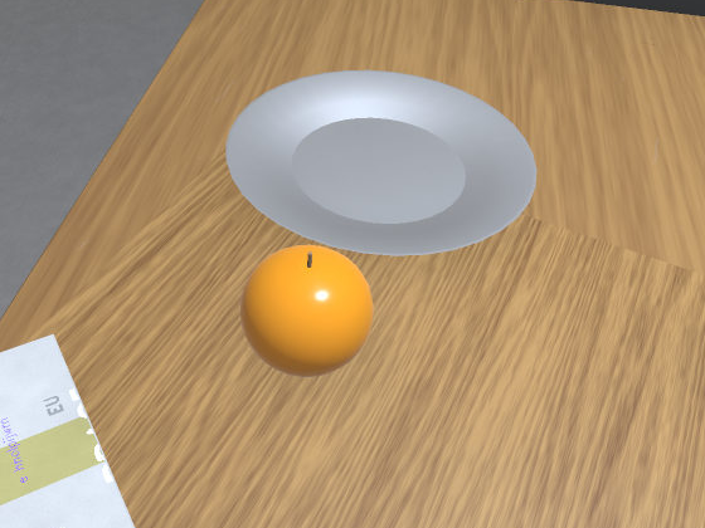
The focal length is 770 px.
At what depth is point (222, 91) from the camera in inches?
26.85

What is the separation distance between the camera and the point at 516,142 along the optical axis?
0.621m

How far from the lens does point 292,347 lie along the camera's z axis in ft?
1.365

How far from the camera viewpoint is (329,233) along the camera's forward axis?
1.739 feet

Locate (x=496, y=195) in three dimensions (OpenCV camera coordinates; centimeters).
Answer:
(10.7, -5.1, 57.9)

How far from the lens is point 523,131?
2.203ft

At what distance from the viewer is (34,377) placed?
0.372m

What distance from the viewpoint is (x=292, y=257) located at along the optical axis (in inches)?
16.98

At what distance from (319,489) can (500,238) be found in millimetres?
243

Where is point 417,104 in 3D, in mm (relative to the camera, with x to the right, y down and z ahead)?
(55, -137, 664)

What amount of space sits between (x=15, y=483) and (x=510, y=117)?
0.508 m

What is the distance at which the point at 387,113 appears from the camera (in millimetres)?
660

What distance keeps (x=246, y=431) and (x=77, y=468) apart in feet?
0.359
